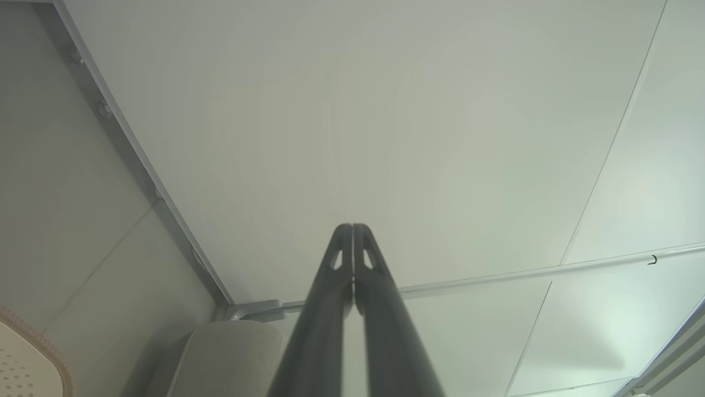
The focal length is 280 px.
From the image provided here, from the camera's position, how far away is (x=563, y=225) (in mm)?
761

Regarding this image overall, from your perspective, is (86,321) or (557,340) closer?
(86,321)

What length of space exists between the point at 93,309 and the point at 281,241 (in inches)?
16.60

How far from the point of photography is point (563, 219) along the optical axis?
75.1cm

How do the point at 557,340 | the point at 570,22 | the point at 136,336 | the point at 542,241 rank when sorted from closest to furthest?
the point at 570,22 → the point at 136,336 → the point at 542,241 → the point at 557,340

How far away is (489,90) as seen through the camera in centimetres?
55.1

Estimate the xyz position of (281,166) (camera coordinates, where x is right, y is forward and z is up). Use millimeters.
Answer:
(-165, 659, 74)

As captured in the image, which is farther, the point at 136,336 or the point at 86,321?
the point at 136,336

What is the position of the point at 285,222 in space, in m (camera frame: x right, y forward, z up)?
(-0.183, 0.771, -0.066)

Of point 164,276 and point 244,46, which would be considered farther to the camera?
point 164,276

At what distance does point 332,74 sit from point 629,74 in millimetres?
594

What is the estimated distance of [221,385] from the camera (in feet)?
1.732

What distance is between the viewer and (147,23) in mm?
472

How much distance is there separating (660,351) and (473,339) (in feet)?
2.864

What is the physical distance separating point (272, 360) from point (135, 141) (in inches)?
22.07

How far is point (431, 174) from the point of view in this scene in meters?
0.672

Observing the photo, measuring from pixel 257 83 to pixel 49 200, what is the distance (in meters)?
0.410

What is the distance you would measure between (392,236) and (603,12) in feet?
2.120

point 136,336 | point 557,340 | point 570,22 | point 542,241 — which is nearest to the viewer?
point 570,22

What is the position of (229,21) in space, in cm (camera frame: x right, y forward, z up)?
(-21.3, 47.2, 30.6)

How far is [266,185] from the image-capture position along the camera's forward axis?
2.276ft

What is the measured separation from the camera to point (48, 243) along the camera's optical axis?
1.477 feet

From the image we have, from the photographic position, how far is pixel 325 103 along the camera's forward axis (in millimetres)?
566
